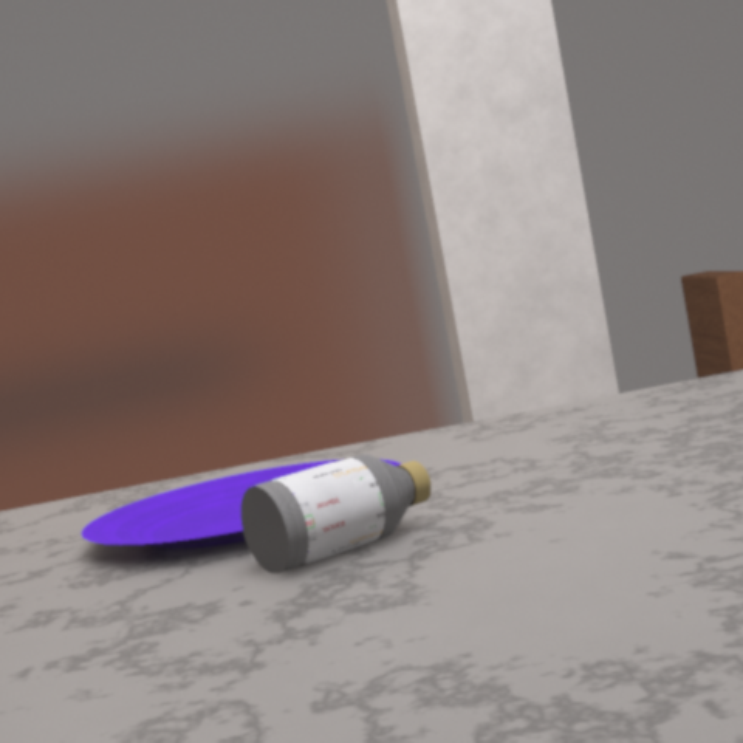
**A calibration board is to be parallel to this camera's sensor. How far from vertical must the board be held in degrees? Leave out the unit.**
5

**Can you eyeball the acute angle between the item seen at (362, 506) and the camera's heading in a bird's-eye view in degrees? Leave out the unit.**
55

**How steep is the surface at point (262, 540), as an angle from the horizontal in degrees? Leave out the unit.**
90

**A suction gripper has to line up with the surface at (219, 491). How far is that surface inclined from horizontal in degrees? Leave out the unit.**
16

